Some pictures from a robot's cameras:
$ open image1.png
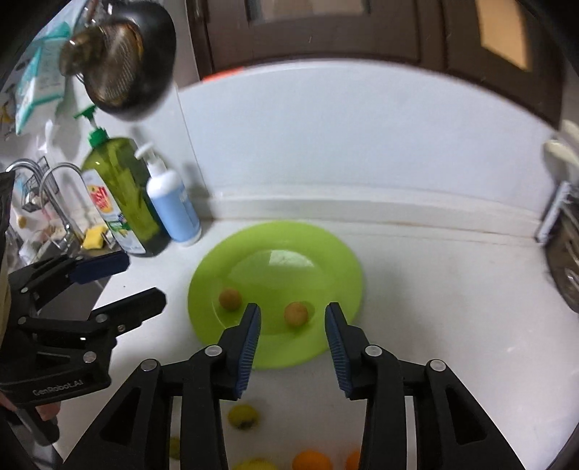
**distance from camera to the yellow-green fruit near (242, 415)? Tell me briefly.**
157 mm, roughly.

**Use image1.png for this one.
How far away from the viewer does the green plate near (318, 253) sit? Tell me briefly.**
Somewhere near 305 mm.

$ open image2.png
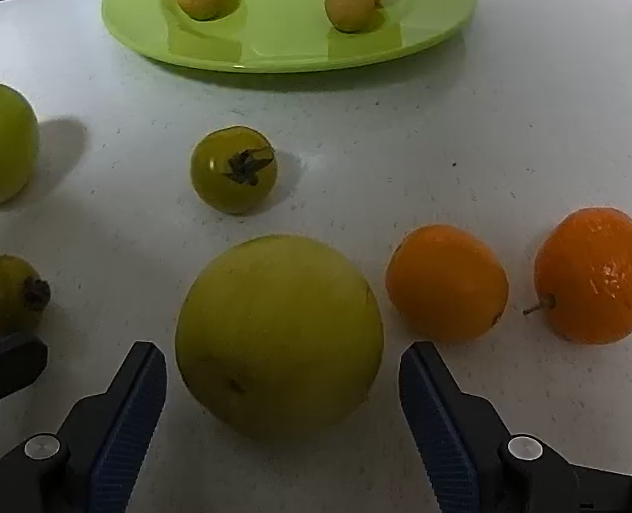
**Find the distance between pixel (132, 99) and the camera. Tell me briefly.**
Approximately 214 mm.

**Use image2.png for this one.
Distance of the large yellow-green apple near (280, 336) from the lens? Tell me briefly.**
About 99 mm from the camera.

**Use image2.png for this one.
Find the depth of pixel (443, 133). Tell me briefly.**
About 200 mm.

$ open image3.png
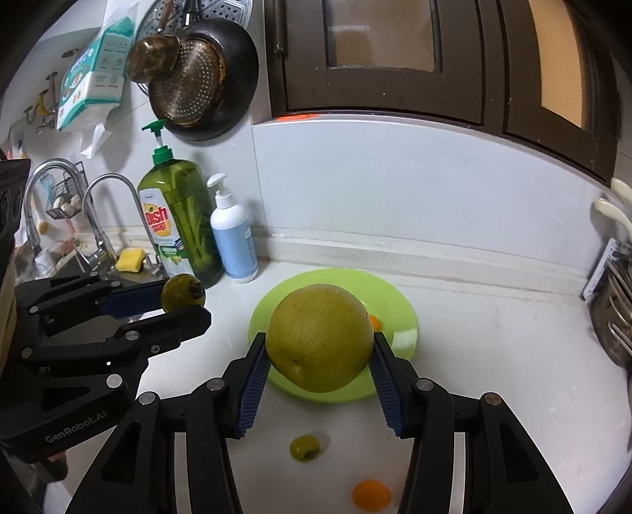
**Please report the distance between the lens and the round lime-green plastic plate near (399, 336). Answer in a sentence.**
It's roughly 290 mm from the lens.

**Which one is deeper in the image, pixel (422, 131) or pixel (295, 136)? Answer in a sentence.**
It's pixel (295, 136).

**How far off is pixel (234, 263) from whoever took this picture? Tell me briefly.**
Close to 379 mm.

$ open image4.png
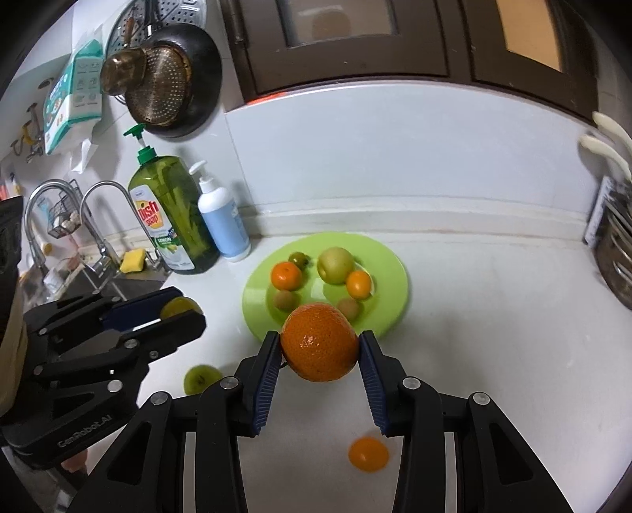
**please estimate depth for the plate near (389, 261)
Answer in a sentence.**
I'd say 328 mm.

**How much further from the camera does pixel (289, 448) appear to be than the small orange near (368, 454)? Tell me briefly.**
Just about 35 mm.

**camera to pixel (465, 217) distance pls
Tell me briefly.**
About 354 mm.

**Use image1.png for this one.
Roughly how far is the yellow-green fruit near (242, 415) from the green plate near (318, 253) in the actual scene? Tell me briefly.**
Around 222 mm.

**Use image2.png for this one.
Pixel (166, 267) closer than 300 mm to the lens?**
Yes.

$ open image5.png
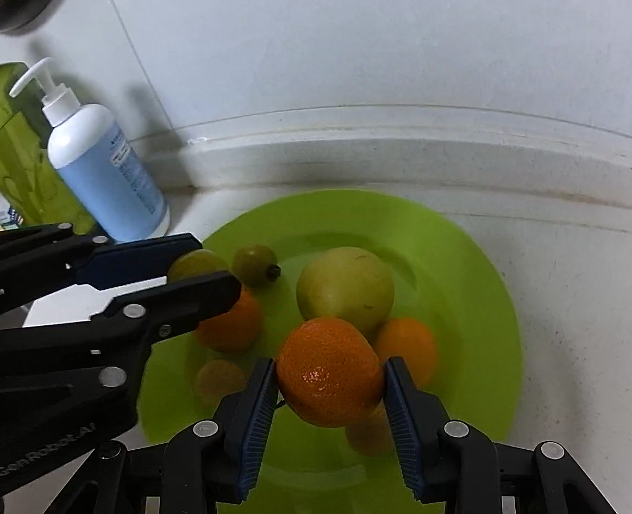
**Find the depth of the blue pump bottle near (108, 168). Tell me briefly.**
204 mm.

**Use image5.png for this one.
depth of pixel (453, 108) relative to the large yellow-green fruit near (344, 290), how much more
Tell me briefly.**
Roughly 54 mm.

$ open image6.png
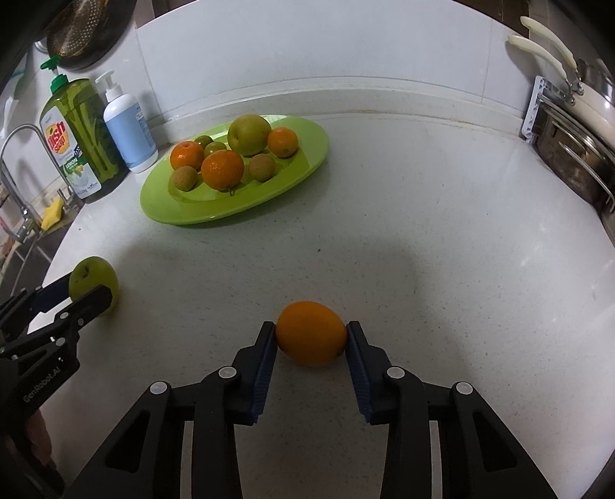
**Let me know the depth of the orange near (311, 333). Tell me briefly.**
Around 102 mm.

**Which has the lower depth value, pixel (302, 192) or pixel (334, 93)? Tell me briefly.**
Should be pixel (302, 192).

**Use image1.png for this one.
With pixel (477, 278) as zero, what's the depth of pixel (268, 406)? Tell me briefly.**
Approximately -66 mm.

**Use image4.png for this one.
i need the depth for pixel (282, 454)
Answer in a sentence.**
It's about 184 mm away.

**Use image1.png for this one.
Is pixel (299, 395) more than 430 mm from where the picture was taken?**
No.

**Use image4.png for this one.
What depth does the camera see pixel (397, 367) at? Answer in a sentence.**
I'd say 86 mm.

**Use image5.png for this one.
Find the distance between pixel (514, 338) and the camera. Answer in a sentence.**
Pixel (514, 338) sits about 145 mm away.

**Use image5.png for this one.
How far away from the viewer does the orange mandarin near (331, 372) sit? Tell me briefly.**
100 mm from the camera.

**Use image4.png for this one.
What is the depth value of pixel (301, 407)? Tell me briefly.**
220 mm.

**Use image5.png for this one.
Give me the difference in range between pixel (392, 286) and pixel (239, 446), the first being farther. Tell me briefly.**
Just about 87 mm.

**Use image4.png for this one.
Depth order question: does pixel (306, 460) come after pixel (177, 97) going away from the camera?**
No.

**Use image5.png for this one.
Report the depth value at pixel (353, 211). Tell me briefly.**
About 222 mm from the camera.

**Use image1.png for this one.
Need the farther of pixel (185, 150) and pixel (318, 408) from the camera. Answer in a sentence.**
It's pixel (185, 150).

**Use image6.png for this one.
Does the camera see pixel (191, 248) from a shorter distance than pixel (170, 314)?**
No.

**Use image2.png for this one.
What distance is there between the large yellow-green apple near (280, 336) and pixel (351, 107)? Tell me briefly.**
Close to 139 mm.

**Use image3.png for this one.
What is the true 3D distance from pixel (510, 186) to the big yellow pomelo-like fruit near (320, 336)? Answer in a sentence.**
They're about 381 mm apart.

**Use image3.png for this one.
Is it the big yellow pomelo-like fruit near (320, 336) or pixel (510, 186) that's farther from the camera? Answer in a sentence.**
Pixel (510, 186) lies farther out.

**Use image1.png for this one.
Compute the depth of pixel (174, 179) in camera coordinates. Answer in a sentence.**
The depth is 290 mm.

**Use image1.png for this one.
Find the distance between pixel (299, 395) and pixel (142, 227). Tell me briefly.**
~340 mm

